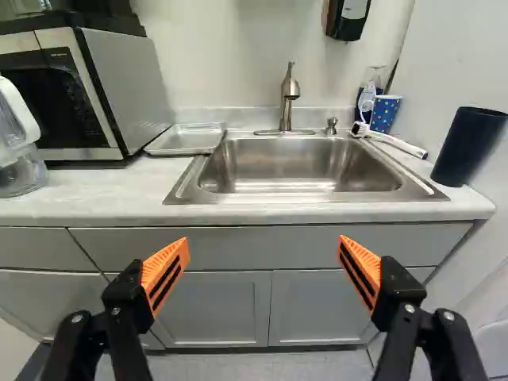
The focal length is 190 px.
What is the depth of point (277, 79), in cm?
78.6
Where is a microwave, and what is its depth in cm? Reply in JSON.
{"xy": [90, 83], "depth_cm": 41.6}
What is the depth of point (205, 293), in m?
0.558
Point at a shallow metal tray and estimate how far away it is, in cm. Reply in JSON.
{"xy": [193, 138], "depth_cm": 78.7}
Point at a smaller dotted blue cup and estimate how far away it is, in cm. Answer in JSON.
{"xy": [386, 105], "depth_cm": 67.7}
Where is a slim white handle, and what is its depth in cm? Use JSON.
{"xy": [401, 144], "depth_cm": 63.4}
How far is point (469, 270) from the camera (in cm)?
43.9
